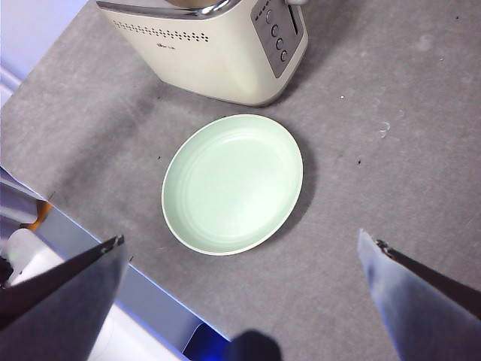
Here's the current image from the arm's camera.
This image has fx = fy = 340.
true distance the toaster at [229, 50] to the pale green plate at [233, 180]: 16.6 centimeters
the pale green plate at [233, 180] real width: 19.8 centimeters
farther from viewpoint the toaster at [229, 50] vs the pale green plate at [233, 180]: the pale green plate
